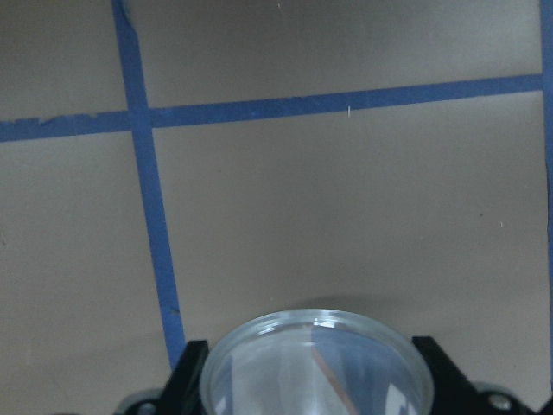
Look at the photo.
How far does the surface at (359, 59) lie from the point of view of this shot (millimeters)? Approximately 216 mm
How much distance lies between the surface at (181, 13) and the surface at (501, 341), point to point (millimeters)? Approximately 268 mm
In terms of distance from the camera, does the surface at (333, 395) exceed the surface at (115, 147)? No
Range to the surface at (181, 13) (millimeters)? Approximately 195 mm
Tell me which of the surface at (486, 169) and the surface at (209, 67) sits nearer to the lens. The surface at (209, 67)
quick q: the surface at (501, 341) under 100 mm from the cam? No
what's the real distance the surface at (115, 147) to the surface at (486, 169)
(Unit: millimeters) Approximately 209 mm
